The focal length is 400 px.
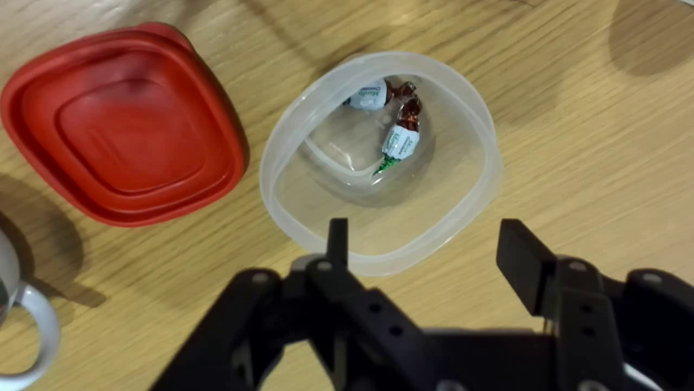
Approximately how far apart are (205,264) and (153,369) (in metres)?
0.142

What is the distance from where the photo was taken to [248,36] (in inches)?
8.70

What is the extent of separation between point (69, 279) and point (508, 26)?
34.8 cm

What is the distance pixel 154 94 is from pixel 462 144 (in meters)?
0.204

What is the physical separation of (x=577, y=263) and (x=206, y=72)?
20.4 cm

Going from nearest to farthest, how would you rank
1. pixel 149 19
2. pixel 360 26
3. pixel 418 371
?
pixel 418 371
pixel 149 19
pixel 360 26

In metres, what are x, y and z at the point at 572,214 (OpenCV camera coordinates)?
(0.201, 0.016, 0.360)

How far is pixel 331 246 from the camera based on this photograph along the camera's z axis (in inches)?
5.39

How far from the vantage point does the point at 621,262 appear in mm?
419

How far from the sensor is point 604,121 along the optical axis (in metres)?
0.305

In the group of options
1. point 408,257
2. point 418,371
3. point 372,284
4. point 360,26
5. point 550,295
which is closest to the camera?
point 418,371

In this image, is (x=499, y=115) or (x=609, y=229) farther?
(x=609, y=229)

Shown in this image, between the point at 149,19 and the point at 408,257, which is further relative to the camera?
the point at 408,257

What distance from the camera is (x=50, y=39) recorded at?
0.203m

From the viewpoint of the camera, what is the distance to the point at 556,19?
0.250 metres

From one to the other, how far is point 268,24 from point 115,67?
0.273ft

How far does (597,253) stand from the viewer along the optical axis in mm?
402

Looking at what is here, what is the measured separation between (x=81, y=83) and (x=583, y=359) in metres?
0.246

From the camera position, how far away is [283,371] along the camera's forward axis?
0.422 metres

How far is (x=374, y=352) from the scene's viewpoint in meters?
0.083

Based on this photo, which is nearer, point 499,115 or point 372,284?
point 499,115

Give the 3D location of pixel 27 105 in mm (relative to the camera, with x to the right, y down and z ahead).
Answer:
(-170, -48, 210)

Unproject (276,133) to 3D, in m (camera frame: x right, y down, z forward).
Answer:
(-0.035, -0.030, 0.188)
